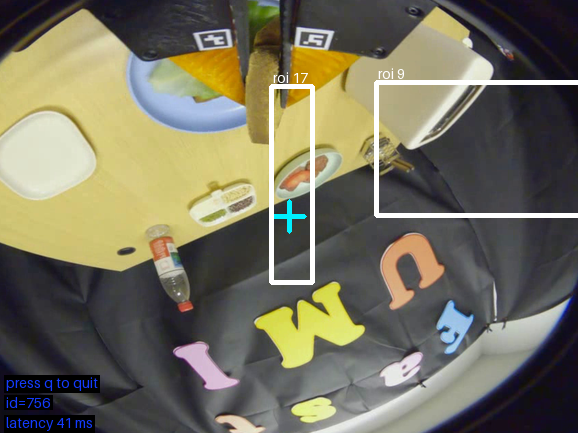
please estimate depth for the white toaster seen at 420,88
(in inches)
6.7
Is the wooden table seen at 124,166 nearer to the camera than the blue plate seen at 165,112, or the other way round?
blue plate
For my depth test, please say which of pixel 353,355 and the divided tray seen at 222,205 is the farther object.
pixel 353,355
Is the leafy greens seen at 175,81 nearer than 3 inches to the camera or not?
no
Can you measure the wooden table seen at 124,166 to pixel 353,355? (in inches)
41.0
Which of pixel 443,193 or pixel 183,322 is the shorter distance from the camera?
pixel 183,322
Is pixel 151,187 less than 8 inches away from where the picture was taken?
no
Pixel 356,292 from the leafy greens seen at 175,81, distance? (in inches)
35.3
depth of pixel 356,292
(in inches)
31.3
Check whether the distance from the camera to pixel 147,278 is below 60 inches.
yes
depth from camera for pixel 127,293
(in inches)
26.8
